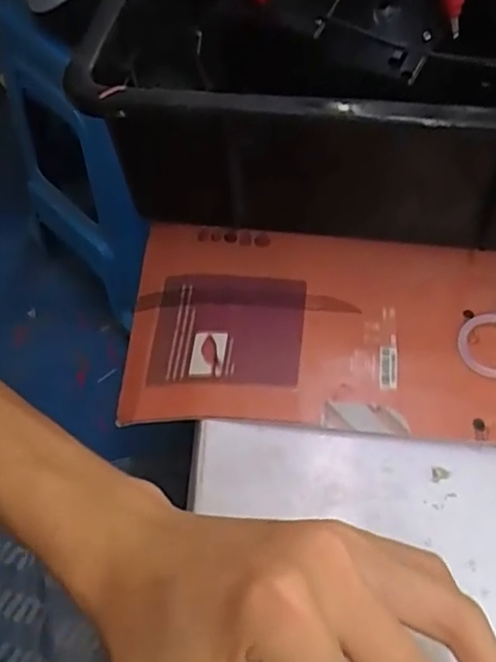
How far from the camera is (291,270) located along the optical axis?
0.339 metres

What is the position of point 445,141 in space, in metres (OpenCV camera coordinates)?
(0.090, -0.086, 0.290)

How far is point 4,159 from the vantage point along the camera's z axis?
1607mm

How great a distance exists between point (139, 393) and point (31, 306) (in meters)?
1.064

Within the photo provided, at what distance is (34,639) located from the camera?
0.407 metres

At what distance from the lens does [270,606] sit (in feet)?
0.548

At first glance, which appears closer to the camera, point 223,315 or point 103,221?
point 223,315

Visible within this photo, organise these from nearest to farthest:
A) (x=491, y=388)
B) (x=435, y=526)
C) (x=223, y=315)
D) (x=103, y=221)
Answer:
(x=435, y=526)
(x=491, y=388)
(x=223, y=315)
(x=103, y=221)

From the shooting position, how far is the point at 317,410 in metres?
0.292

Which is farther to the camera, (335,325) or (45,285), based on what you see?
(45,285)

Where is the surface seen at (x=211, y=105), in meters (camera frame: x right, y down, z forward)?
(-0.016, -0.098, 0.279)

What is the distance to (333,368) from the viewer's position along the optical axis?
304 mm

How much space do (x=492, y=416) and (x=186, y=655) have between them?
0.175 meters

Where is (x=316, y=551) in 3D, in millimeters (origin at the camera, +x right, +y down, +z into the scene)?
(19, 63, 180)

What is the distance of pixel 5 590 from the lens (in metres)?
0.419

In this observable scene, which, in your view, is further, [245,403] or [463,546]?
[245,403]

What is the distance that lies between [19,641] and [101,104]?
329 mm

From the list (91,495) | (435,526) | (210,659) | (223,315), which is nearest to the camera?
(210,659)

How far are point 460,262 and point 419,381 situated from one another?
0.256 ft

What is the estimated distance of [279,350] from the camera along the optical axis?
1.032 feet

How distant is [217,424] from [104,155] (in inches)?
31.65

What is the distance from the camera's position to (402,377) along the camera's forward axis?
300mm

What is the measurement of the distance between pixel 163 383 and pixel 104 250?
866 mm
